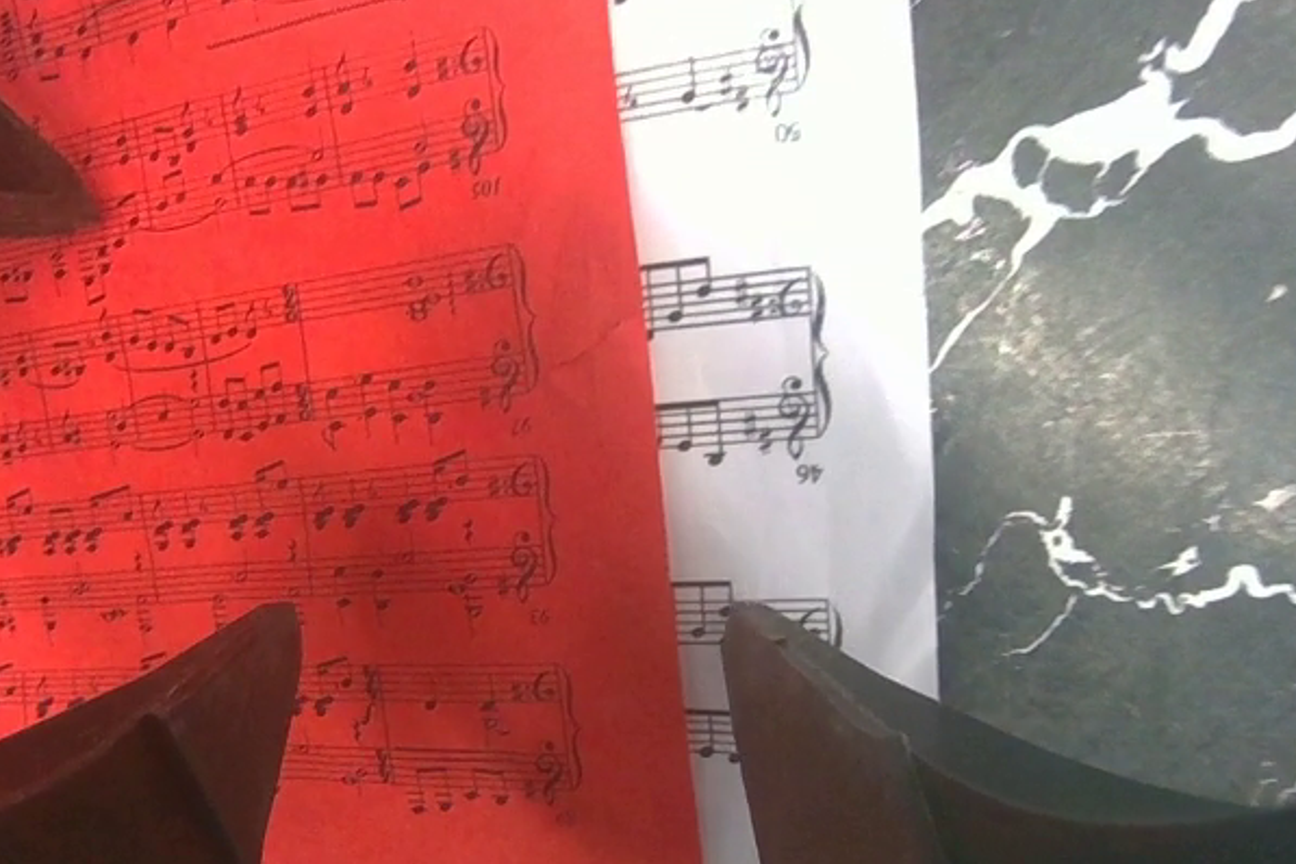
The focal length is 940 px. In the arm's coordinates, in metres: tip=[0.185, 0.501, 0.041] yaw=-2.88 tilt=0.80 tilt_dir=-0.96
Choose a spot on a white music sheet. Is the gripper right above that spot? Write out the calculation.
White music sheet: pixel (784, 361)
Where the gripper would land: (509, 587)
Error right in the image: about 0.046 m
Error up in the image: about 0.039 m
Image right, in the arm's axes = (cos(yaw), sin(yaw)) = (cos(-2.88), sin(-2.88)) = (-0.966, -0.259)
Image up, in the arm's axes = (-sin(yaw), cos(yaw)) = (0.259, -0.966)
Move = error right * image right + error up * image up = 0.046 * (-0.966, -0.259) + 0.039 * (0.259, -0.966) = (-0.034, -0.050) m
Goal = tip + move = (0.185, 0.501) + (-0.034, -0.050) = (0.151, 0.451) m
Distance to move = sqrt((-0.034)^2 + (-0.050)^2) = 0.060 m
Lined up (within 0.02 m)? 0.060 >= 0.02, so no
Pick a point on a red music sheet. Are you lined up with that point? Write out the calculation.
Red music sheet: pixel (252, 404)
Where the gripper would land: (509, 587)
Error right in the image: about -0.050 m
Error up in the image: about 0.031 m
Image right, in the arm's axes = (cos(yaw), sin(yaw)) = (cos(-2.88), sin(-2.88)) = (-0.966, -0.259)
Image up, in the arm's axes = (-sin(yaw), cos(yaw)) = (0.259, -0.966)
Move = error right * image right + error up * image up = -0.050 * (-0.966, -0.259) + 0.031 * (0.259, -0.966) = (0.056, -0.017) m
Goal = tip + move = (0.185, 0.501) + (0.056, -0.017) = (0.241, 0.484) m
Distance to move = sqrt(0.056^2 + (-0.017)^2) = 0.059 m
Lined up (within 0.02 m)? 0.059 >= 0.02, so no
